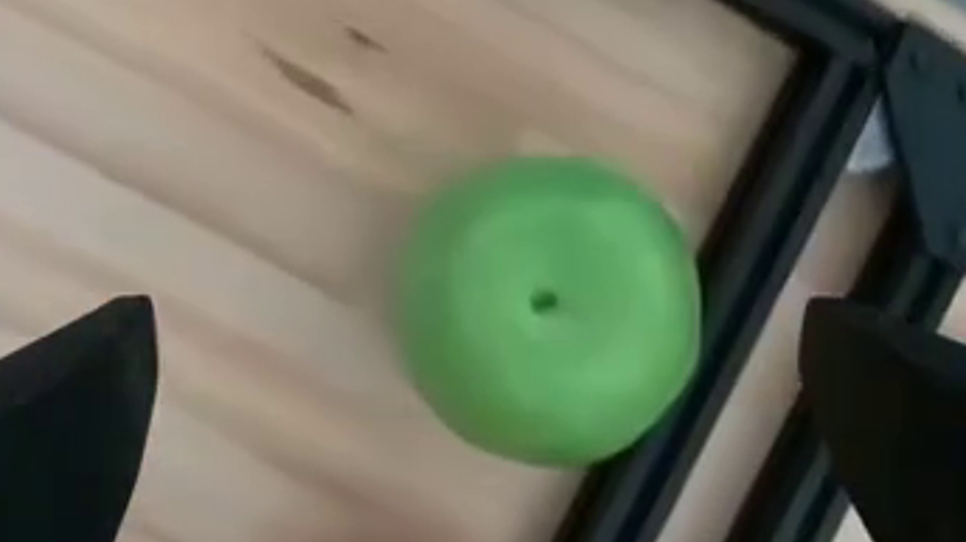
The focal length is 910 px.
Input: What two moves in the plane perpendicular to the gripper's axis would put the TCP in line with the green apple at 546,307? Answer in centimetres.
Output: To center the green apple at 546,307 on the tool axis, the gripper moves 2 cm to the right and 5 cm down.
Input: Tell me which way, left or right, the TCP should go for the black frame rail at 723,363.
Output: Looks like right.
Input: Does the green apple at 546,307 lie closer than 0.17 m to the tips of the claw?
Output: yes
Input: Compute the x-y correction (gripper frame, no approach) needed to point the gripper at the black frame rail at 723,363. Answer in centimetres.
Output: Go 9 cm to the right and 10 cm down.
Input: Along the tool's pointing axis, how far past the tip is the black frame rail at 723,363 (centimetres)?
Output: I'd say 14 cm.
